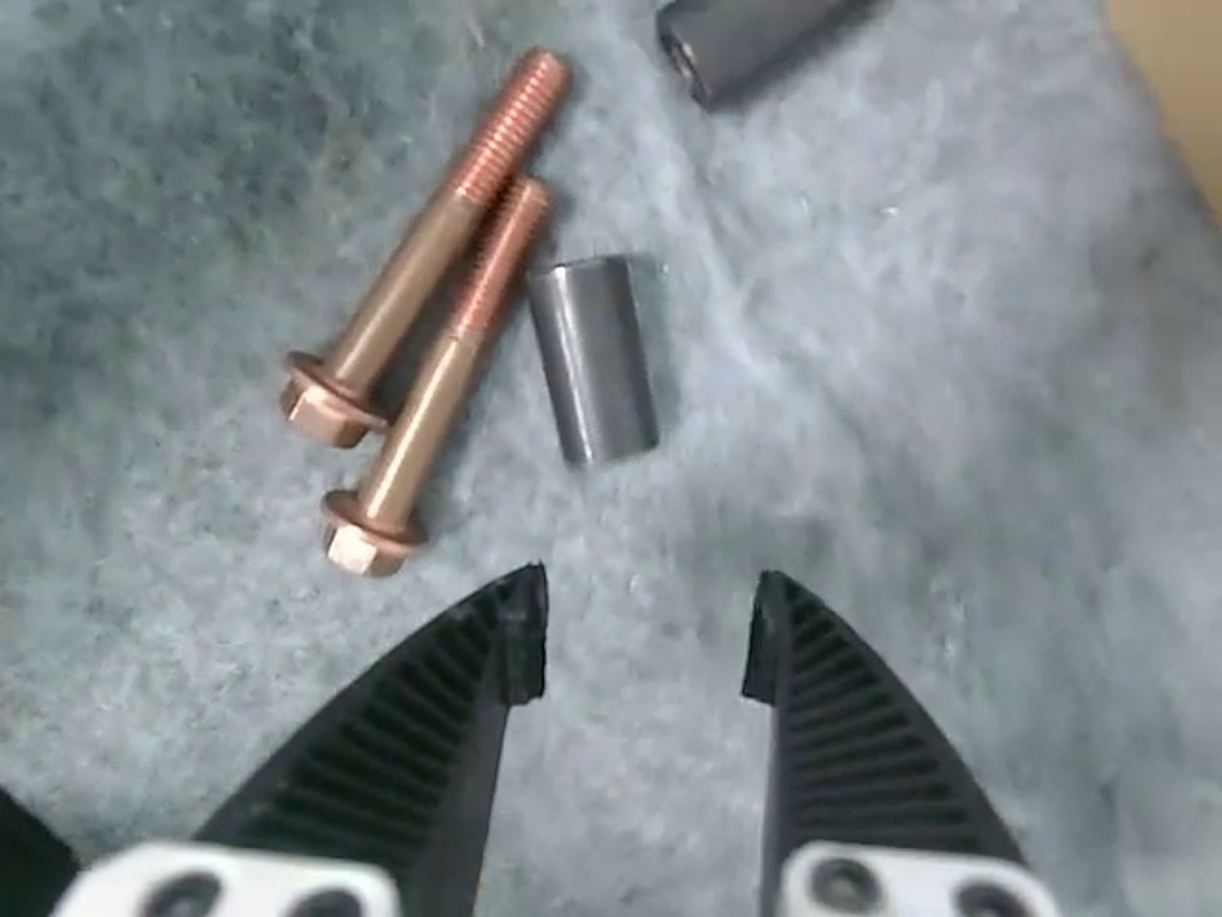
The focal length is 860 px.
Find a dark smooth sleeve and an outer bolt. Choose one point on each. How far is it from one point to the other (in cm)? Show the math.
Dark smooth sleeve: pixel (590, 360), depth ≈ 14.9 cm
Outer bolt: pixel (430, 239), depth ≈ 14.8 cm
Offset across the image ≈ 3.4 cm
Depth offset = 14.9 - 14.8 = 0.1 cm
Distance = √(offset across the image² + depth offset²) = √(3.4² + 0.1²) = 3.4 cm
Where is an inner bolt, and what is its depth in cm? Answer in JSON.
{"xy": [442, 371], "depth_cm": 15.3}
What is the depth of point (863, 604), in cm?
17.5
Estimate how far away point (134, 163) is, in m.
0.151
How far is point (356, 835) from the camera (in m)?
0.080
